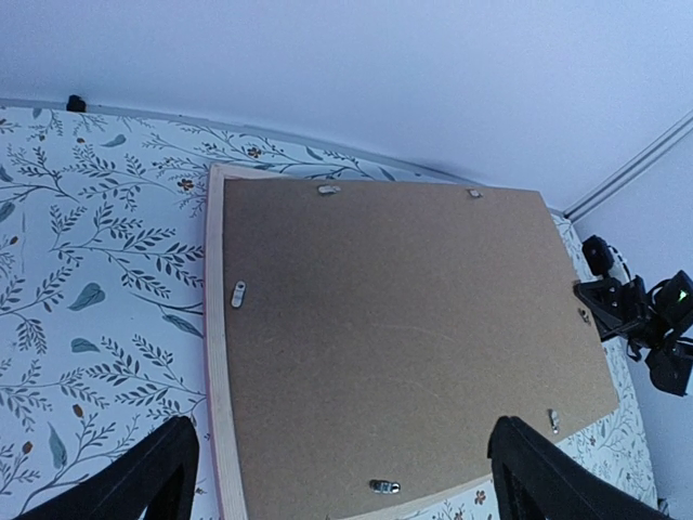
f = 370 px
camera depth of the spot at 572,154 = 590 mm
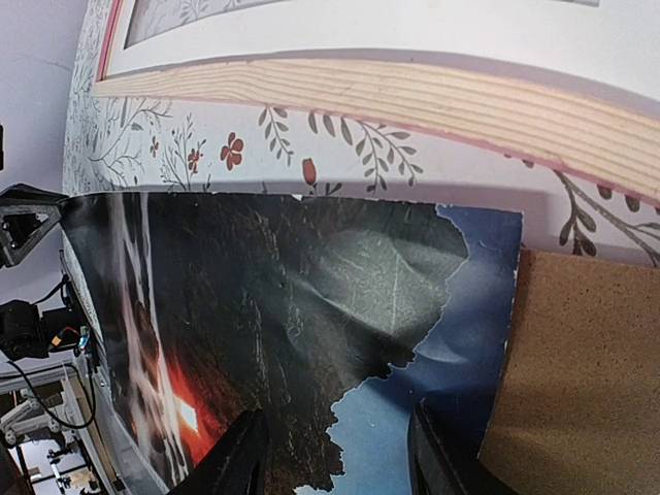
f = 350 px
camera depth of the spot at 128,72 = 229 mm
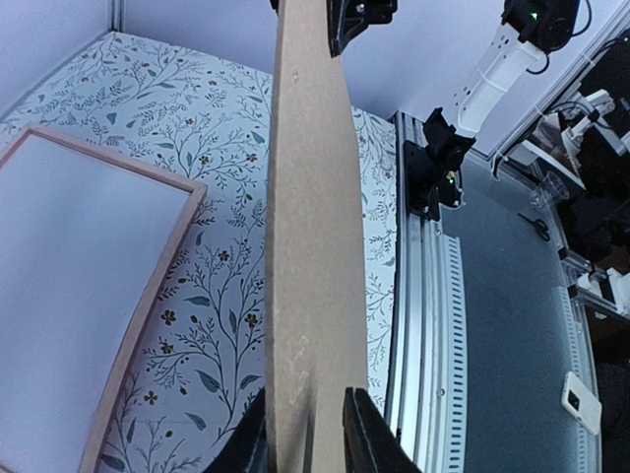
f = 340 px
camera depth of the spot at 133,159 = 420 mm
